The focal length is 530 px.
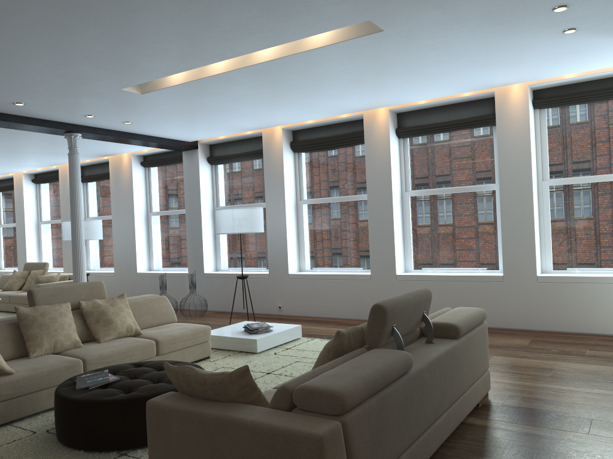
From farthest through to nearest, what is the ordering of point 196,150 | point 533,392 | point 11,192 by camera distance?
point 11,192, point 196,150, point 533,392

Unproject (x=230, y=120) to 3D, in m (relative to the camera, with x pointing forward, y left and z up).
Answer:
(7.66, 1.10, 1.58)

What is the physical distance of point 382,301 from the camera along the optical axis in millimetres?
3052

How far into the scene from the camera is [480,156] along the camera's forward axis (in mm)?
7160

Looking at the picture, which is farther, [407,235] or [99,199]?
[99,199]

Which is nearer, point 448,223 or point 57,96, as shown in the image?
point 57,96

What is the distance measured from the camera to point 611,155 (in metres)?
6.33

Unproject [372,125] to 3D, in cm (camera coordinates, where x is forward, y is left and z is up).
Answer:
(760, -95, 150)

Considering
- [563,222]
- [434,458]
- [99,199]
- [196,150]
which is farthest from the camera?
[99,199]

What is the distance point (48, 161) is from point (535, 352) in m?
9.62

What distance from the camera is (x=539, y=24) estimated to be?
175 inches

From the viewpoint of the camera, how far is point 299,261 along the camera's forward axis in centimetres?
874

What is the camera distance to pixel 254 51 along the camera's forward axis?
15.7 ft

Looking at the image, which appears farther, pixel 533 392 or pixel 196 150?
pixel 196 150

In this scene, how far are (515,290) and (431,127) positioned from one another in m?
2.46

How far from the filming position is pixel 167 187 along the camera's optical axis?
34.2 ft

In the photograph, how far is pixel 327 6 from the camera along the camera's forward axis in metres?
3.88

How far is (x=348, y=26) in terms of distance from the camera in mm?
4584

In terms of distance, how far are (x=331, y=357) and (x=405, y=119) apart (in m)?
5.39

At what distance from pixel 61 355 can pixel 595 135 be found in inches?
249

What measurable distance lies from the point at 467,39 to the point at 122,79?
3.39m

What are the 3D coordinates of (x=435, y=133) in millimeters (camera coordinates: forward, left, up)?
(7384, -1794, 1336)

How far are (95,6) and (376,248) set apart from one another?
16.4ft
